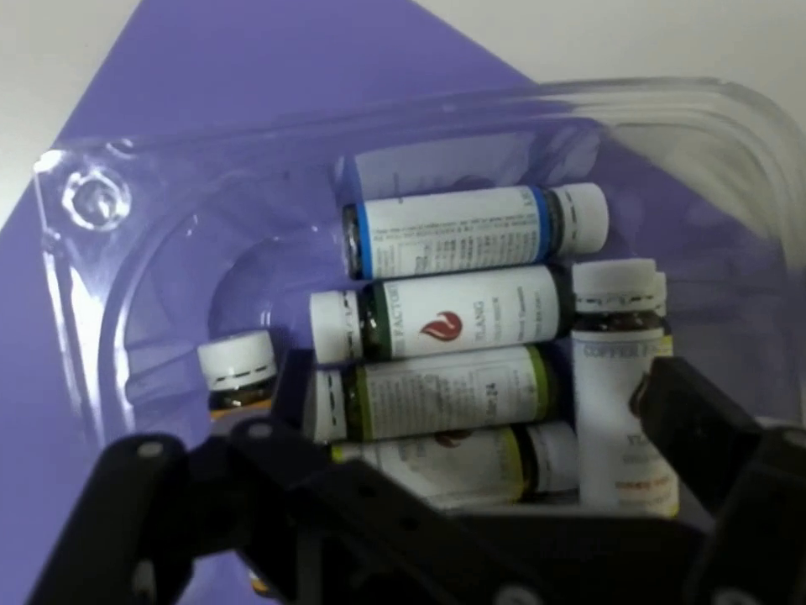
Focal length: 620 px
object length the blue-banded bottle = 80 millimetres
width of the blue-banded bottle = 24 millimetres
